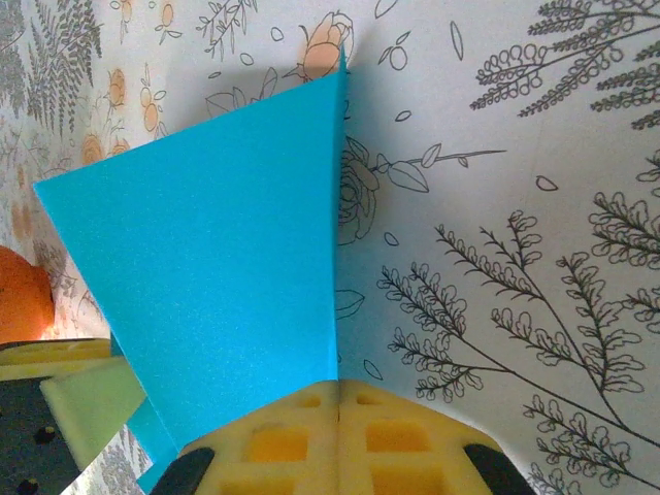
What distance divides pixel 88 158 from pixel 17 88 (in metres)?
0.160

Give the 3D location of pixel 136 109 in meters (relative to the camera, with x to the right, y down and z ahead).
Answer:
(-0.092, -0.064, 0.187)

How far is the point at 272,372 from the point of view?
115mm

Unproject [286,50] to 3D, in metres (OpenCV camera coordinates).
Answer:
(-0.014, -0.059, 0.119)

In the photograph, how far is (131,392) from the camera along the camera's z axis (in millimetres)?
159

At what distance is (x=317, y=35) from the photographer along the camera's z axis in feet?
0.362

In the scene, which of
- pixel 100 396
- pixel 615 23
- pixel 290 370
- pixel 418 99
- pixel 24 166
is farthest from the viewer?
pixel 24 166

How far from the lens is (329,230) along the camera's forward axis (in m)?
0.105

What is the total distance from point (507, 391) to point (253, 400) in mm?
71

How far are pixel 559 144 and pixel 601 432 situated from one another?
55 millimetres

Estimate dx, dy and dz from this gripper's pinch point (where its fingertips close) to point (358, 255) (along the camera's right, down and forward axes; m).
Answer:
(0.006, -0.033, 0.017)

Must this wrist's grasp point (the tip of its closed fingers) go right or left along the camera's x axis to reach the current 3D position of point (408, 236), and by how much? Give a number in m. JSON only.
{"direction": "right", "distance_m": 0.017}

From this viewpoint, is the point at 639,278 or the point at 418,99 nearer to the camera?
the point at 639,278

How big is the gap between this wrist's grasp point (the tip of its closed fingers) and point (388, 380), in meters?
0.020

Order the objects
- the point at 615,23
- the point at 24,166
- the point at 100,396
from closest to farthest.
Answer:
the point at 615,23 → the point at 100,396 → the point at 24,166

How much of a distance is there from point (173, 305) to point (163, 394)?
0.102 ft

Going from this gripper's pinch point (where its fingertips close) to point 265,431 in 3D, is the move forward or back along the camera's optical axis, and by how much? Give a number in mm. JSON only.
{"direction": "back", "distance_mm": 23}

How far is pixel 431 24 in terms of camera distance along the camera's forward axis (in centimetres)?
8.9

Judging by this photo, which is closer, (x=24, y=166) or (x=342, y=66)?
(x=342, y=66)

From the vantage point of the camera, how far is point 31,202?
1.092ft

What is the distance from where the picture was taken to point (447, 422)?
6.9 cm

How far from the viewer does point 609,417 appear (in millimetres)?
74

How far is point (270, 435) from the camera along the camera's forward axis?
7.1 cm

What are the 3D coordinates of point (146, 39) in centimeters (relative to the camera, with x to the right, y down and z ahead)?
(-8.1, -9.0, 17.3)

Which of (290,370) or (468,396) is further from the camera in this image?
(290,370)

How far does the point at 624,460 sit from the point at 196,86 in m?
0.166
